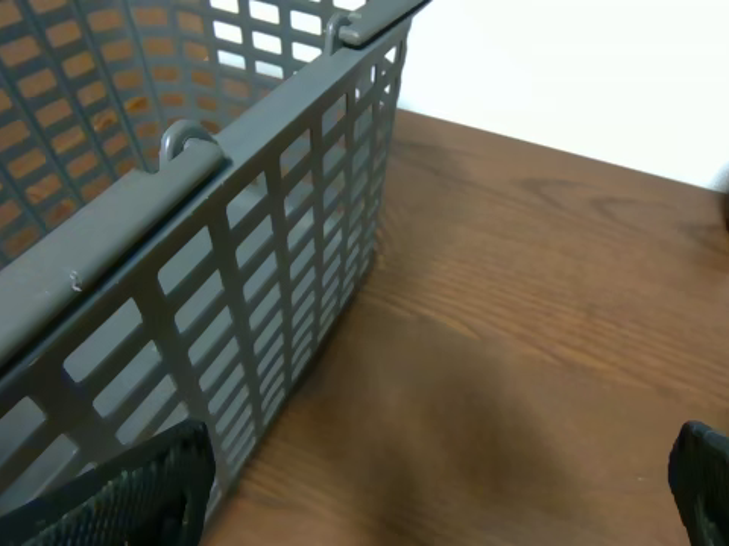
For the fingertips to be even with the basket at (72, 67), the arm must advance 13.1 in.
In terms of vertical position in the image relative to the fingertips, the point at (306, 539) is further down.
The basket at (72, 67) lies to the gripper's left.
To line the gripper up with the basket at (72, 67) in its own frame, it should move 11.0 in left and 2.0 in up.
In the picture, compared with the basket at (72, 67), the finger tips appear lower.
